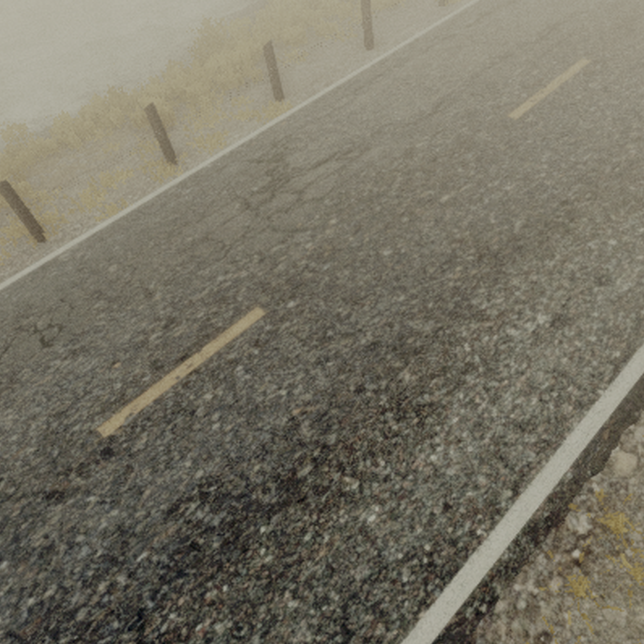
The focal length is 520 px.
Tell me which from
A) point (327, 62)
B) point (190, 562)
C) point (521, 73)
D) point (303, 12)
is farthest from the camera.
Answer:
point (303, 12)

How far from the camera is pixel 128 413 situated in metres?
5.57

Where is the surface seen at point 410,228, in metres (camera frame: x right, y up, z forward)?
(1.17, 1.19, 6.88)

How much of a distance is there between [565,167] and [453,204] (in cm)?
169

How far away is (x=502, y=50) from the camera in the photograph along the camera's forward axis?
994 centimetres

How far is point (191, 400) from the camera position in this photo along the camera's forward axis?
5548 mm

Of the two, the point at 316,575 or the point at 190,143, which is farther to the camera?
the point at 190,143

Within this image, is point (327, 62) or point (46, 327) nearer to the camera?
point (46, 327)

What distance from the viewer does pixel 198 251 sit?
7.34 m

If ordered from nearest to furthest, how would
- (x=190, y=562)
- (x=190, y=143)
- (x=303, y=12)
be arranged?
(x=190, y=562) → (x=190, y=143) → (x=303, y=12)

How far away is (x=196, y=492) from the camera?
4798 mm

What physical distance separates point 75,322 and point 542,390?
18.5 ft

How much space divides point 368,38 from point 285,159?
4563mm

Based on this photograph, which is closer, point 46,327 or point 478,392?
point 478,392

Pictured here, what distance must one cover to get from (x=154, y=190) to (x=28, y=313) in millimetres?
3064

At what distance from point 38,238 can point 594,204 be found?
26.9ft

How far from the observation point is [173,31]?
49.8 feet

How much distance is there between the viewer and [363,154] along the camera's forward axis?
831cm

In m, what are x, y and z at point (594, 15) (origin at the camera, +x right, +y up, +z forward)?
(5.26, 5.83, 10.29)

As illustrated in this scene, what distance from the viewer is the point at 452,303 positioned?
232 inches

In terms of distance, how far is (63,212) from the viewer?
915 cm

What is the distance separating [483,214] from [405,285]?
1615 mm

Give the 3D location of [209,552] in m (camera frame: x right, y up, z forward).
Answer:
(-0.98, -2.03, 4.40)
